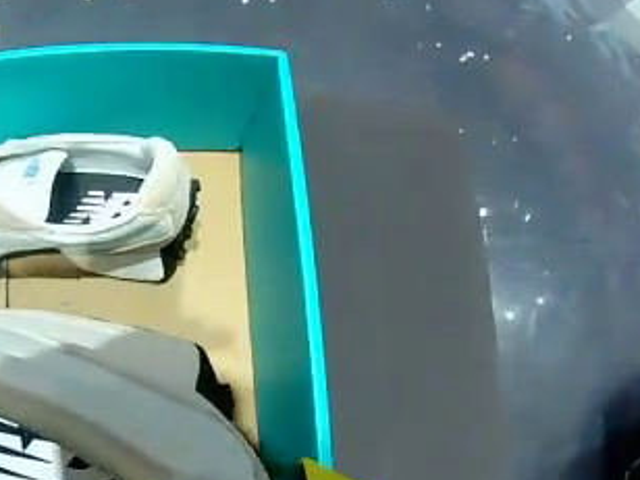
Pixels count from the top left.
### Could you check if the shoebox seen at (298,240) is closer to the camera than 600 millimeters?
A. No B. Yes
B

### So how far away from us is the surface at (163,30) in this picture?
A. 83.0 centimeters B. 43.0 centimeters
B

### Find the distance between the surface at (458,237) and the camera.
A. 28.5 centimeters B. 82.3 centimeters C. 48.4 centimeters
C

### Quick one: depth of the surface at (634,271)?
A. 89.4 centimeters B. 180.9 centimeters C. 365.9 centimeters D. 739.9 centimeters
B

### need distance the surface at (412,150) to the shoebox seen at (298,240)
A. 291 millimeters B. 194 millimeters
A

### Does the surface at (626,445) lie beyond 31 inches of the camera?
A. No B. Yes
B

